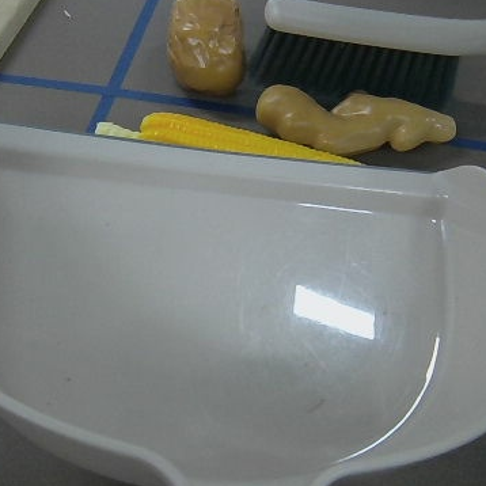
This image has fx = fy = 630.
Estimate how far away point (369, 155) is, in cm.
42.7
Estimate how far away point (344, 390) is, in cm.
23.6
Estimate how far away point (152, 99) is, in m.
0.461
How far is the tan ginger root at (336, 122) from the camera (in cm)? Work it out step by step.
Actual span: about 13.4 cm
Endpoints: (257, 114), (456, 134)
Span in the image = sqrt((456 - 257)^2 + (134 - 114)^2) = 200 px
Distance from the camera = focal length * actual span / span in the image = 630 * 13.4 / 200 = 42.2 cm
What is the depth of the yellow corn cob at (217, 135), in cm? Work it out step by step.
Actual span: about 11.8 cm
Endpoints: (142, 124), (322, 151)
Span in the image = sqrt((322 - 142)^2 + (151 - 124)^2) = 182 px
Distance from the camera = focal length * actual span / span in the image = 630 * 11.8 / 182 = 40.8 cm
